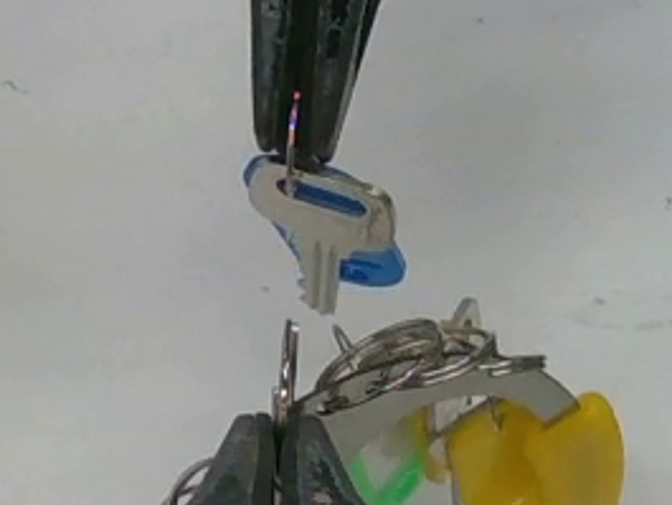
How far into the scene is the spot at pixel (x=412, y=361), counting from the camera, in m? ~0.154 meters
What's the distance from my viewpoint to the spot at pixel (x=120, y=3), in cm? ~43.6 centimeters
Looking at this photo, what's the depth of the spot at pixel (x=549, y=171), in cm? ~32.4 centimeters
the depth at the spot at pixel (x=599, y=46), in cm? ~34.6 centimeters
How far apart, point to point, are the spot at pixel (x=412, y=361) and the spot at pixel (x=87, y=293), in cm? ~22.2 centimeters
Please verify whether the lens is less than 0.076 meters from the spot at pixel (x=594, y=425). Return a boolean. False
